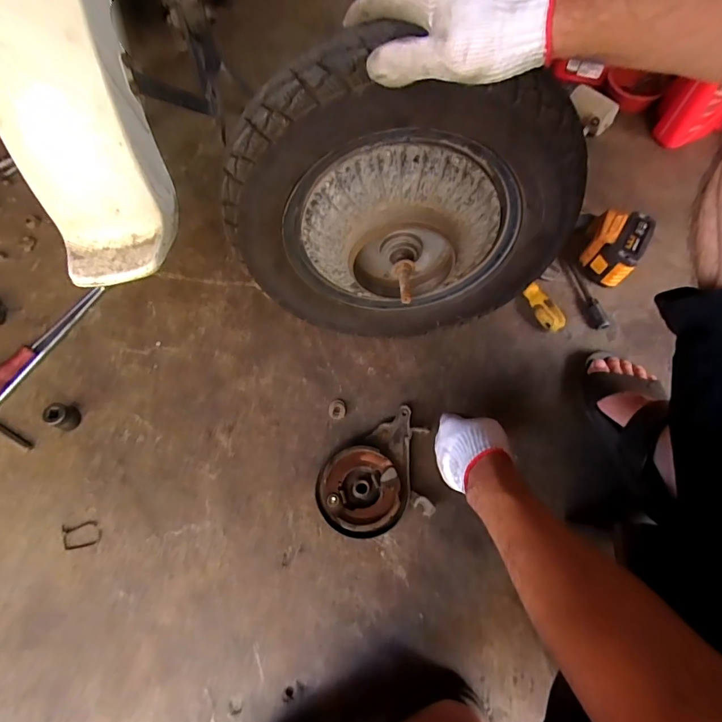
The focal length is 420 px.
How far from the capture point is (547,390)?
630 mm

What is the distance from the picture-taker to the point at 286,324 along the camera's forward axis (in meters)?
0.688

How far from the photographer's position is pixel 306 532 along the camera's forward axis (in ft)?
1.811

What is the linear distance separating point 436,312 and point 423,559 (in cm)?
33.5

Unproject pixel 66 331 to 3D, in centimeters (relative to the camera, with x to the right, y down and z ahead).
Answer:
(-49.4, -5.0, 70.2)

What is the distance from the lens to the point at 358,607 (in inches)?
20.32

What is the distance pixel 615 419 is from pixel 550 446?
9.2 centimetres

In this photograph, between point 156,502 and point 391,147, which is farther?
point 156,502

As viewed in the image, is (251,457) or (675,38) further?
(251,457)

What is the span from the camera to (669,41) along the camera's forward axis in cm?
26.8

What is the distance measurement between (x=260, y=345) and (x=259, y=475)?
0.206m

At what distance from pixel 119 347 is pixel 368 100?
0.555 meters

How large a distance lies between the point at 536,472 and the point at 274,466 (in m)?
0.365

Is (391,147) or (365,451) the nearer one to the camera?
(391,147)

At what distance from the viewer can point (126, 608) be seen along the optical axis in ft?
1.704

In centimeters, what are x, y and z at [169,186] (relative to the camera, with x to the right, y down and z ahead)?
(-18.2, -16.5, 39.7)

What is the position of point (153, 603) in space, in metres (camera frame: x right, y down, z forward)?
(-0.258, 0.301, 0.520)

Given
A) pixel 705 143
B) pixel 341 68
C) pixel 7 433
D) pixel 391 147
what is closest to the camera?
pixel 341 68

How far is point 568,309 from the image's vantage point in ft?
2.279

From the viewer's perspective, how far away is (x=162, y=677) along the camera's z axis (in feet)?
1.593

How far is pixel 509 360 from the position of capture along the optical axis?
66.5cm

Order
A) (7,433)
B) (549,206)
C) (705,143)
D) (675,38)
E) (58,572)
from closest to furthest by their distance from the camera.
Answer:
(675,38) → (549,206) → (58,572) → (7,433) → (705,143)

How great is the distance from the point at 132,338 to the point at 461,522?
58.2 cm
